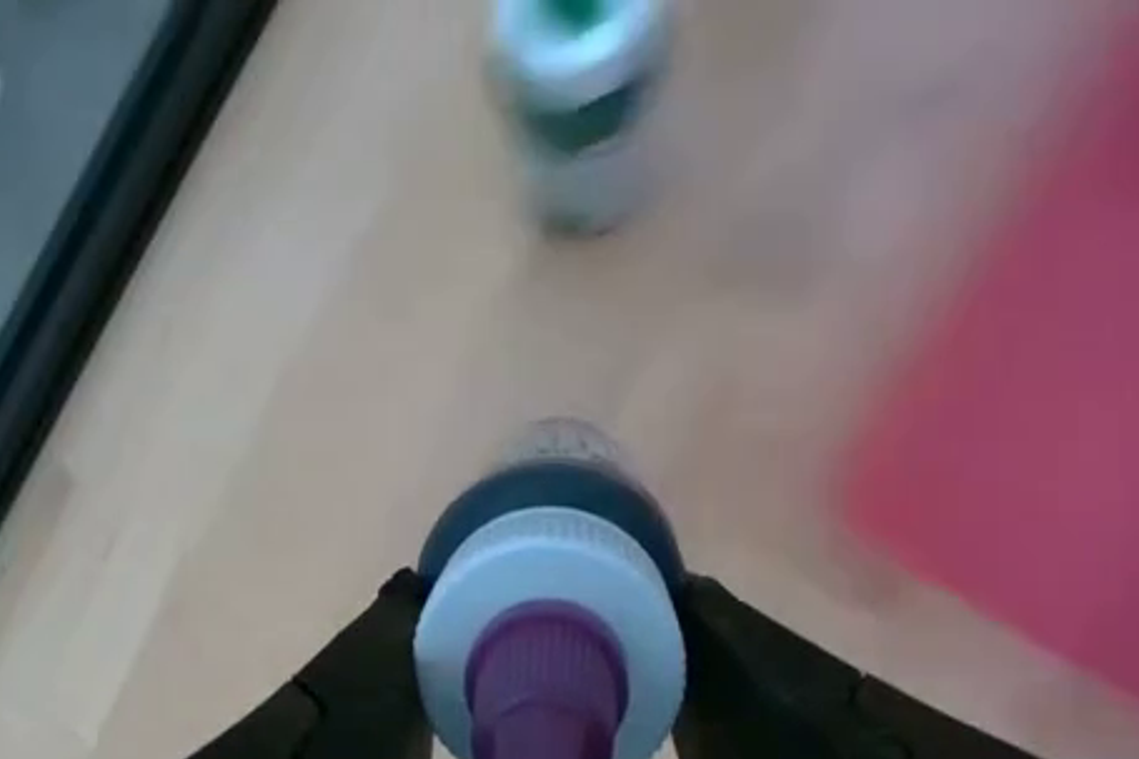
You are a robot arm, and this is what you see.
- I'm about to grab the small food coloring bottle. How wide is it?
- To grasp the small food coloring bottle, the gripper must open about 0.037 m.
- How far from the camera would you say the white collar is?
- The camera is separated from the white collar by 0.083 m.
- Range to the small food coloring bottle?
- By my estimate, the small food coloring bottle is 0.078 m from the camera.
